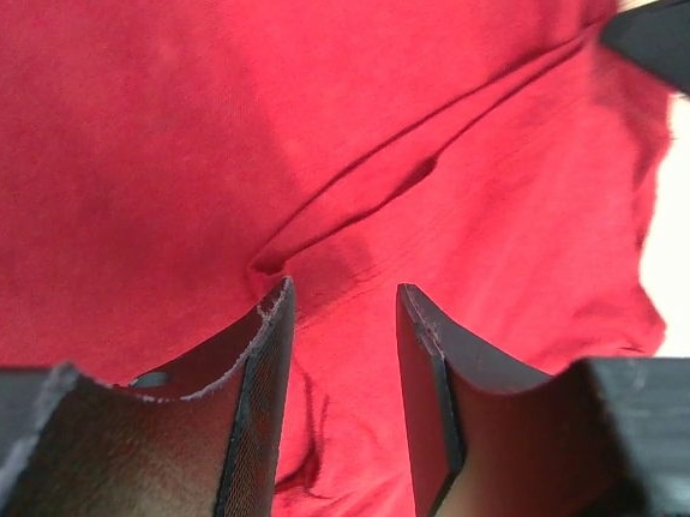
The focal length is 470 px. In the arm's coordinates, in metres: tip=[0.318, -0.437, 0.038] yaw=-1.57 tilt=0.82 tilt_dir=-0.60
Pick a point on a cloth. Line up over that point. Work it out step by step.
Cloth: at (334, 218)
Going straight down, the gripper lands at: (327, 277)
Error right in the picture ≈ 0.004 m
Error up in the picture ≈ 0.020 m
Picture right, in the arm's axes = (cos(yaw), sin(yaw)) = (cos(-1.57), sin(-1.57)) = (0.001, -1.000)
Picture up, in the arm's axes = (-sin(yaw), cos(yaw)) = (1.000, 0.001)
Move = error right × picture right + error up × picture up = 0.004 × (0.001, -1.000) + 0.020 × (1.000, 0.001) = (0.020, -0.004) m
Goal = tip + move = (0.318, -0.437) + (0.020, -0.004) = (0.338, -0.441) m
Length of the move = √(0.020² + (-0.004)²) = 0.02040 m
Lined up to begin with (within 0.02 m)? 0.02040 ≥ 0.02, so no
